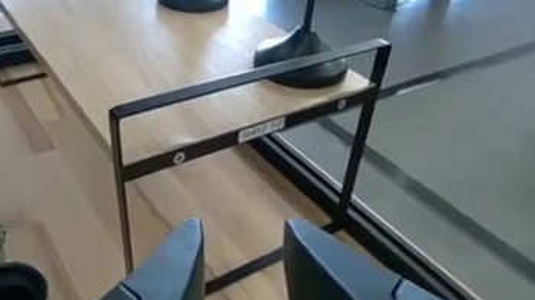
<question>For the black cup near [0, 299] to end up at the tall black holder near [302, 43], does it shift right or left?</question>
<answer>right</answer>
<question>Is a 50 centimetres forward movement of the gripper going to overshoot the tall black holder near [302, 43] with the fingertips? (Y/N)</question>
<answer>Y</answer>
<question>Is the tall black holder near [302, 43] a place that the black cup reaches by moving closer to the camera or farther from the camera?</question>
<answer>farther</answer>
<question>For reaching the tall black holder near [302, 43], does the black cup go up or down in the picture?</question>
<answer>up</answer>
